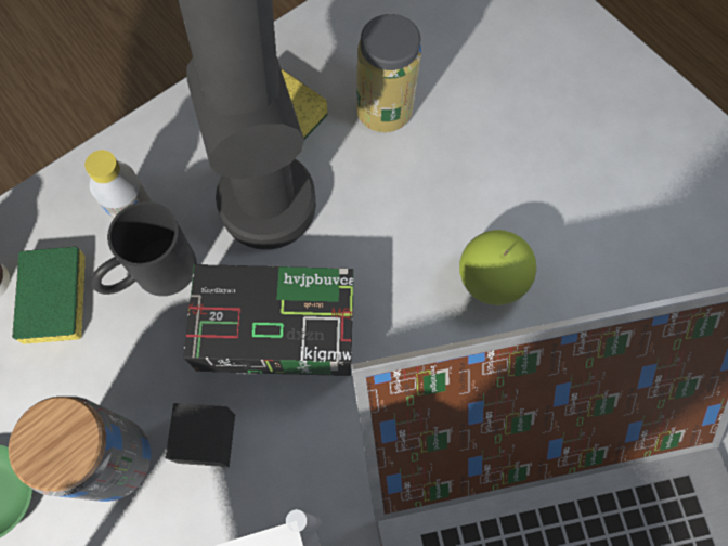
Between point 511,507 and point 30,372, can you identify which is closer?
point 511,507

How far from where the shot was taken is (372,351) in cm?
72.5

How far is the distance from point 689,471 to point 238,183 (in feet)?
1.682

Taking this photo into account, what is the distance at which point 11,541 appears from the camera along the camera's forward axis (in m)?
0.653

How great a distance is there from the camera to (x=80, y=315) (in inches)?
28.47

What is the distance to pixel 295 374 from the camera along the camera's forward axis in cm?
71.3

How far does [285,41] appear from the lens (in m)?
0.857

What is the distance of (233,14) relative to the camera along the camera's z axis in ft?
1.465

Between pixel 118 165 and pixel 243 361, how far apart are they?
22.4 cm

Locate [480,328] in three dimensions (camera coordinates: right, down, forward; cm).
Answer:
(12.2, 5.8, 73.6)

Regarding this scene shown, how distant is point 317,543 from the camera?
2.135 ft

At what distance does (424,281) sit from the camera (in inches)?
29.65

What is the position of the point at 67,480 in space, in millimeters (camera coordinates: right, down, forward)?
(-232, 162, 536)

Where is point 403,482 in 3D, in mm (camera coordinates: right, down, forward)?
(35, 187, 625)

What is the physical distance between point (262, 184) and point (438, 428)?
278 millimetres

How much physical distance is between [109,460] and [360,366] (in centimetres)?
22.5

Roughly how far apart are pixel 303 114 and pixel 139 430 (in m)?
0.383

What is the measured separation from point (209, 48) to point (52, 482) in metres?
0.352

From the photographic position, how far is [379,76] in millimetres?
711
